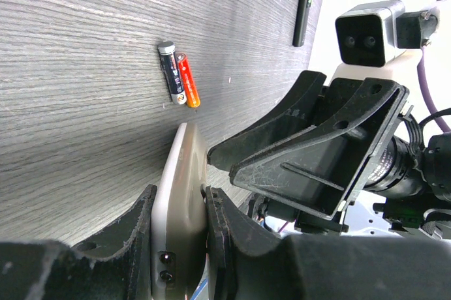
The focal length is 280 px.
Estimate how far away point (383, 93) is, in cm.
17.7
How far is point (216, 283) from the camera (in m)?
0.091
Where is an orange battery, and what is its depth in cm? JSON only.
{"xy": [193, 100], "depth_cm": 20.9}
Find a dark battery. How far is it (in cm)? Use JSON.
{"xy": [166, 47], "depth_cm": 16.8}
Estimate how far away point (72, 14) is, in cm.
11.8
